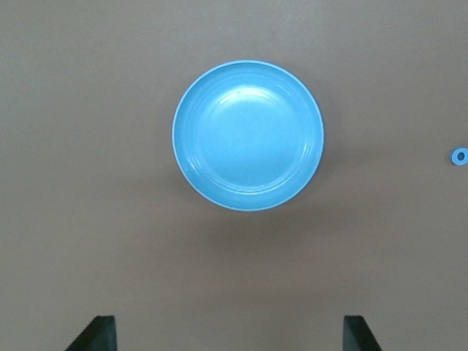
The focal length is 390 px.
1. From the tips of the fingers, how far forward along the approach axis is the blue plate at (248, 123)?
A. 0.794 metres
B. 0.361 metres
B.
